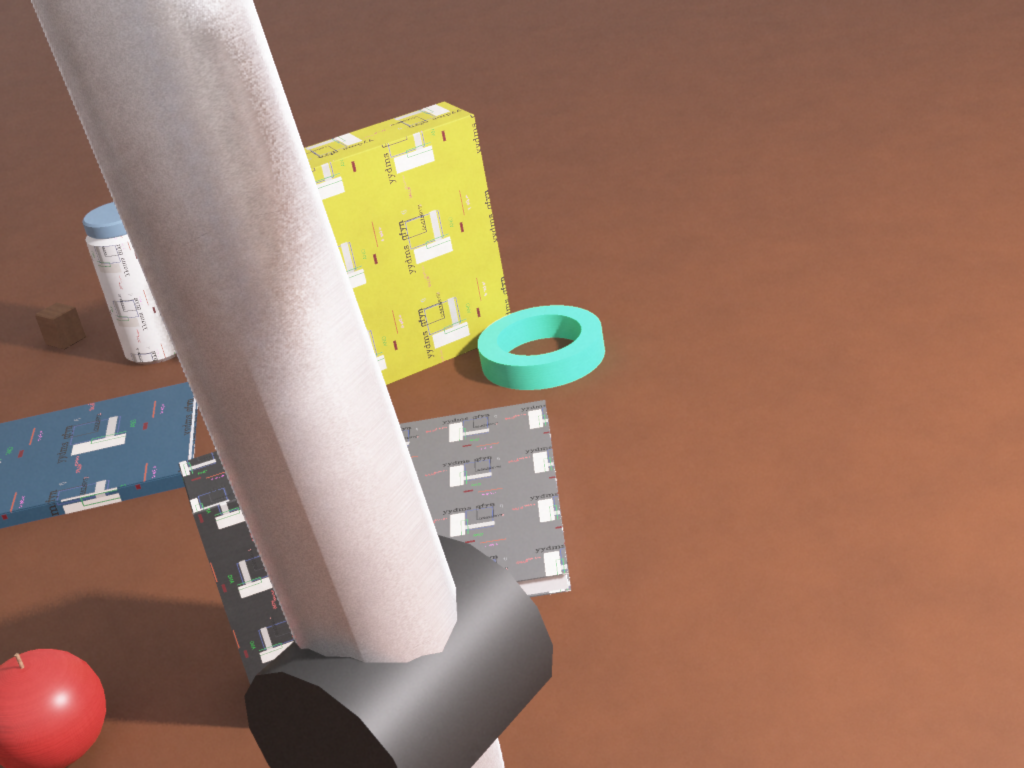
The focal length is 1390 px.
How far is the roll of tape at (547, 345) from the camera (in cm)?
119.9
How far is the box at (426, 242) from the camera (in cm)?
126.4
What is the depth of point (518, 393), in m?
1.190
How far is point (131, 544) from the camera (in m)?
1.084
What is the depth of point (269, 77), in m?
0.529
